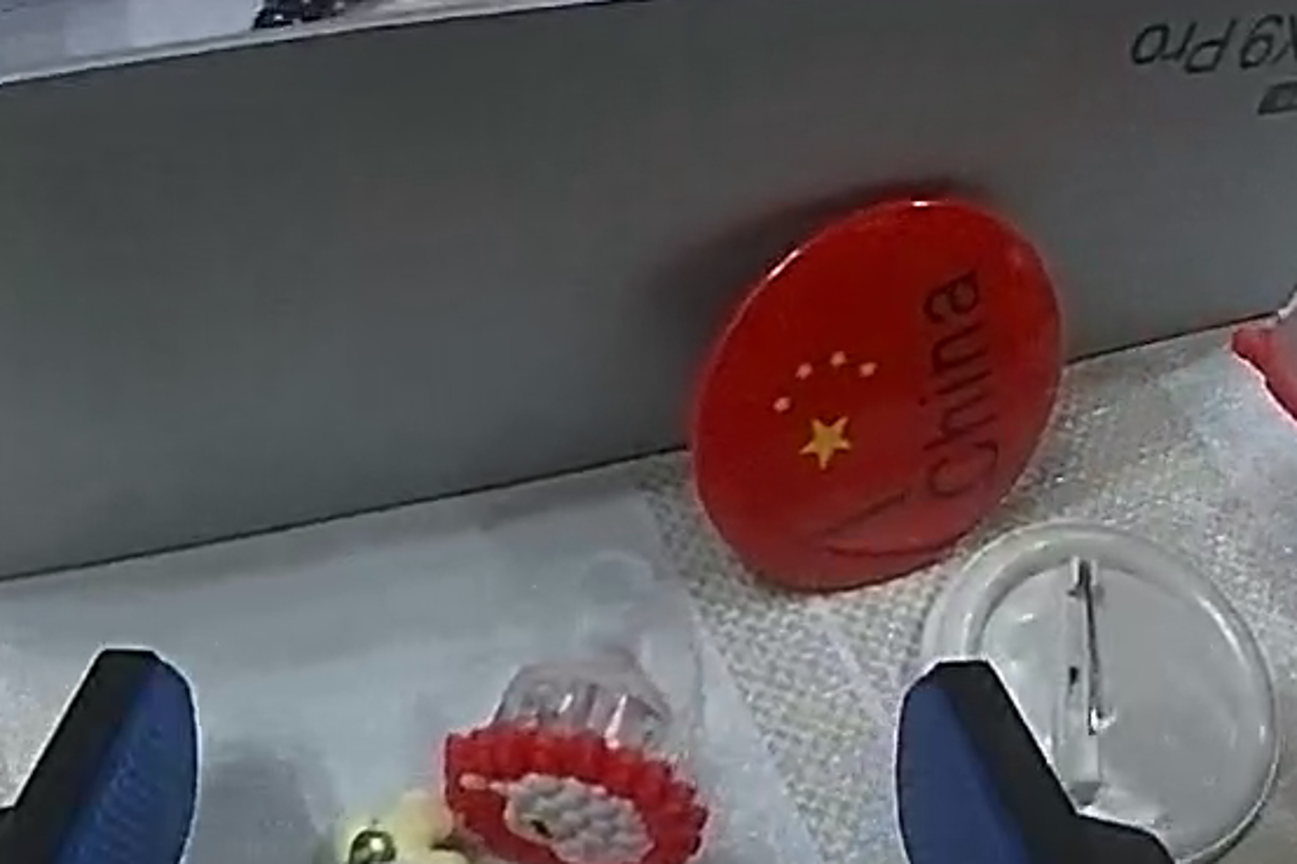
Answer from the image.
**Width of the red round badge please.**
~4.2 cm

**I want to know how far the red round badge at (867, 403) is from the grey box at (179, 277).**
~6.6 cm

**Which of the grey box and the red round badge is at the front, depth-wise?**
The grey box

